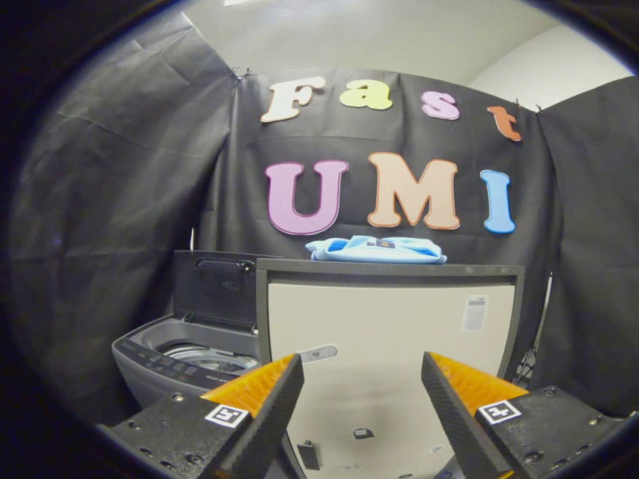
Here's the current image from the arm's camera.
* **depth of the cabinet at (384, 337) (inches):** 10.7
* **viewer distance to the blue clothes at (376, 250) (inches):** 12.1
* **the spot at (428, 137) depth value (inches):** 31.9
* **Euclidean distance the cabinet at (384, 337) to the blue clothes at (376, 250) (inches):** 5.2
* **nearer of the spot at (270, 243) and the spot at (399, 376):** spot at (399, 376)
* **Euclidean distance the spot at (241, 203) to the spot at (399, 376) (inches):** 30.9
